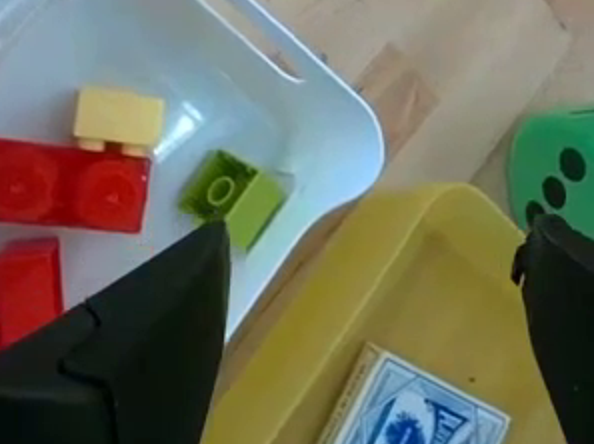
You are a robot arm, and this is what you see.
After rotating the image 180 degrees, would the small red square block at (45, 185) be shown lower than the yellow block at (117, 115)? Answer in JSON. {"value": "no"}
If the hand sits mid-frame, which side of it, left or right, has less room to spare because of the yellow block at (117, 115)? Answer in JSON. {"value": "left"}
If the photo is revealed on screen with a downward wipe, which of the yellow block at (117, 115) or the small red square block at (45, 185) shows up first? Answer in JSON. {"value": "the yellow block"}
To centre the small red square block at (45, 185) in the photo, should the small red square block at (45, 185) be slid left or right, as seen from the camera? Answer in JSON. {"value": "right"}
